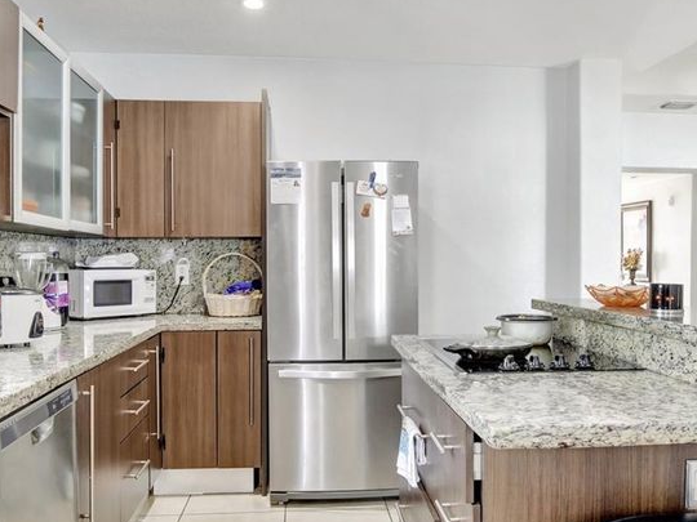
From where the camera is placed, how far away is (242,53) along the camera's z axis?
3.96 m

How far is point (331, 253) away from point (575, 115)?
1.90 metres

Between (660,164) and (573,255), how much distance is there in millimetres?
1718

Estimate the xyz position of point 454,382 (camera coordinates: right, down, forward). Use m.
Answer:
(0.29, 0.33, 1.74)

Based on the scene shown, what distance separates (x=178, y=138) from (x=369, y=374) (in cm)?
171

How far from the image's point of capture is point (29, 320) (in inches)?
96.1

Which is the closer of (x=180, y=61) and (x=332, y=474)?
(x=332, y=474)

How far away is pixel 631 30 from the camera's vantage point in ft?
11.6

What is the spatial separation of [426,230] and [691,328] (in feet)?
8.40

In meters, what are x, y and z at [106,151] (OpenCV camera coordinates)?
(-1.34, -0.60, 3.59)

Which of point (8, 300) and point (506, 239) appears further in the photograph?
point (506, 239)

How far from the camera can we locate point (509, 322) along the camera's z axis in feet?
7.40

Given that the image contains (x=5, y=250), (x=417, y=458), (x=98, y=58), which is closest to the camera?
(x=417, y=458)

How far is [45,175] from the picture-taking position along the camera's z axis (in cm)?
279

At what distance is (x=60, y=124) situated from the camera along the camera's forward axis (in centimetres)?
296

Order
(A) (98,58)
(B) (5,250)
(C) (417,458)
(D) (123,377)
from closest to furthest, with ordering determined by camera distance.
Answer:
1. (C) (417,458)
2. (D) (123,377)
3. (B) (5,250)
4. (A) (98,58)

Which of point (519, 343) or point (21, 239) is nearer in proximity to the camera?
point (519, 343)

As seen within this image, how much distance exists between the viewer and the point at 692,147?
519 cm

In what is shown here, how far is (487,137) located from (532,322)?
2.28 meters

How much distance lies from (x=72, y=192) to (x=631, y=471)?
2.72 meters

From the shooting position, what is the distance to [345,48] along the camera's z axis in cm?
389

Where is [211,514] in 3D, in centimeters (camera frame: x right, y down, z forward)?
(-67, 124, 312)

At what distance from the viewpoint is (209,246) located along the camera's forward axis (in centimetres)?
398
